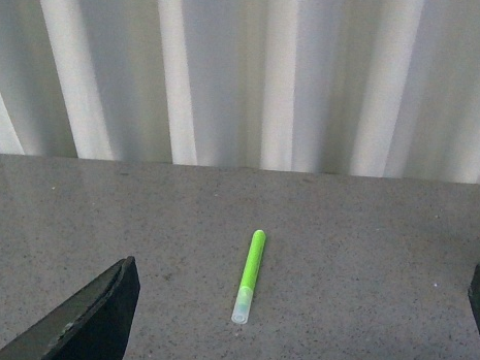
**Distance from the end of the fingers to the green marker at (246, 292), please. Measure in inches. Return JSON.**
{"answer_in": 13.0}

